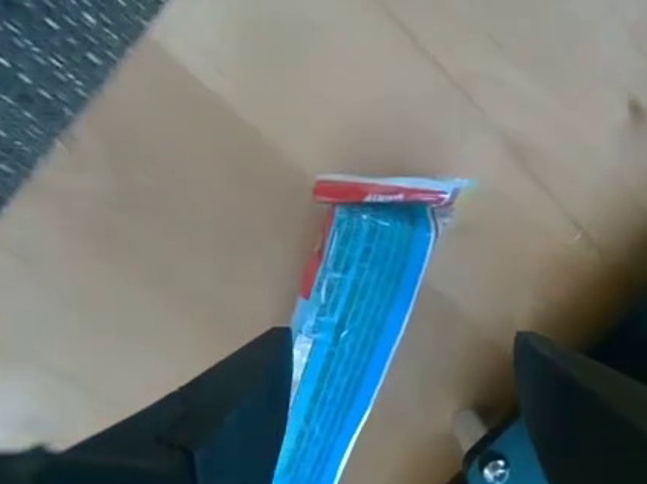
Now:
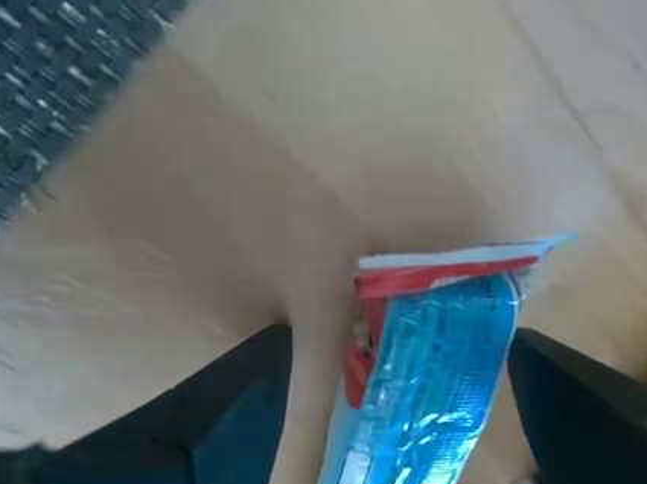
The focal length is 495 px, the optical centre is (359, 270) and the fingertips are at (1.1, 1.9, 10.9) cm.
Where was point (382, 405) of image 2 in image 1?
[325, 295]
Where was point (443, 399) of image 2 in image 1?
[372, 295]
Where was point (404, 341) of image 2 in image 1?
[343, 241]
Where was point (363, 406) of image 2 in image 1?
[311, 295]
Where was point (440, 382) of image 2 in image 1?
[369, 280]
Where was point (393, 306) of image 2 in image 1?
[337, 212]
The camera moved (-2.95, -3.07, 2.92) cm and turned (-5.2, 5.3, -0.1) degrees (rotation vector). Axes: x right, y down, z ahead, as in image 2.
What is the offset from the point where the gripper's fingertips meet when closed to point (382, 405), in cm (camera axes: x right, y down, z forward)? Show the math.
Same point in image 1: (325, 295)
Lens distortion: small
Corrected for the turn = (325, 295) rotated by (5.2, -5.3, 0.1) degrees = (279, 250)
Disparity in y = 250 − 405 = -155 px
Pixels from centre = 250 − 270 = -20 px
Depth = (focal length × move down − pixels from centre × move ahead) / disparity = (495 × (-3.07) − (-20) × 2.92) / (-155) = (-1519.65 − (-58.4)) / (-155) = -1461.25 / (-155) = 9.4 cm
Right of the camera = (x − centre x) × depth / focal length = (382 − 359) × 9.4 / 495 = 0.4 cm
Down from the camera = (y − centre y) × depth / focal length = (405 − 270) × 9.4 / 495 = 2.6 cm
Offset = (right, down, depth) − fingertips = (0.4, 2.6, 9.4) − (1.1, 1.9, 10.9) = (-0.7, 0.7, -1.5) cm
If I closed now, would that point be between the fingertips? yes
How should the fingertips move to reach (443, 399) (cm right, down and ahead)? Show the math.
Same point in image 1: (372, 295)
Lens distortion: small
Corrected for the turn = (372, 295) rotated by (5.2, -5.3, 0.1) degrees = (326, 250)
Disparity in y = 250 − 399 = -149 px
Pixels from centre = 250 − 270 = -20 px
Depth = (focal length × move down − pixels from centre × move ahead) / disparity = (495 × (-3.07) − (-20) × 2.92) / (-149) = (-1519.65 − (-58.4)) / (-149) = -1461.25 / (-149) = 9.8 cm
Right of the camera = (x − centre x) × depth / focal length = (443 − 359) × 9.8 / 495 = 1.7 cm
Down from the camera = (y − centre y) × depth / focal length = (399 − 270) × 9.8 / 495 = 2.6 cm
Offset = (right, down, depth) − fingertips = (1.7, 2.6, 9.8) − (1.1, 1.9, 10.9) = (0.6, 0.7, -1.1) cm
If I closed now, would that point be between the fingertips? yes
